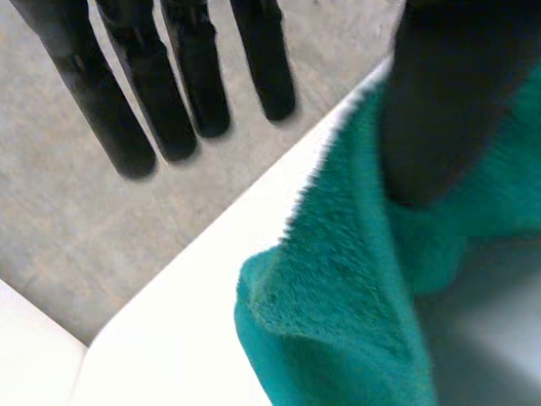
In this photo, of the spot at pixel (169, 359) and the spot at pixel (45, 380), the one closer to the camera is the spot at pixel (169, 359).
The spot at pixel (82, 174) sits 61.3cm from the camera.
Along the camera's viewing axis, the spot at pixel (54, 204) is 61.1cm out.
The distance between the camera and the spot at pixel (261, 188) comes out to 63.5cm.
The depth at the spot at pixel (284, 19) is 64.4cm.
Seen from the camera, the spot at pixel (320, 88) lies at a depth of 68.6cm.
